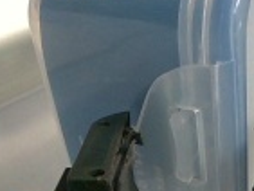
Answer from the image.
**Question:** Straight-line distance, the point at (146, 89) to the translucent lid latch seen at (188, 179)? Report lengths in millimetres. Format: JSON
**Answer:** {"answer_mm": 28}

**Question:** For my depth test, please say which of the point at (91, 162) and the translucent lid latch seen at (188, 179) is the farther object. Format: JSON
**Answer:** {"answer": "translucent lid latch seen at (188, 179)"}

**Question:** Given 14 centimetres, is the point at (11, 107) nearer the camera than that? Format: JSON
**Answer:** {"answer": false}

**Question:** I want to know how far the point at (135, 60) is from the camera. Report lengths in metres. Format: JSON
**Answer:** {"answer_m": 0.11}

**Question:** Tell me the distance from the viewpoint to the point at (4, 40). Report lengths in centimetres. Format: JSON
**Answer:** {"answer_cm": 23}

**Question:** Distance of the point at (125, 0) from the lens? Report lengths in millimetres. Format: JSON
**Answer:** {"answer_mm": 104}

